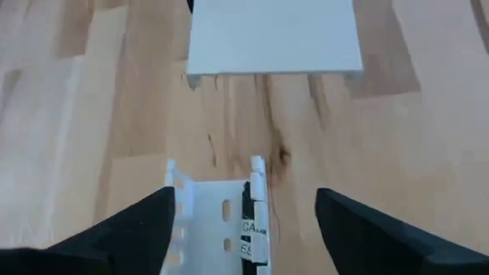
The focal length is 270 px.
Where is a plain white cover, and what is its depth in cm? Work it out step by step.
Position in the image: (256, 36)
Endpoints: (191, 37), (357, 37)
Apparent span = 357 - 191 = 166 px
True span ≈ 4.5 cm
Depth = focal length · true span / apparent span = 270 · 4.5 / 166 = 7.3 cm
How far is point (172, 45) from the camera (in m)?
0.227
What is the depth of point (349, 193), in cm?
15.7
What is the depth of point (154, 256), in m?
0.083
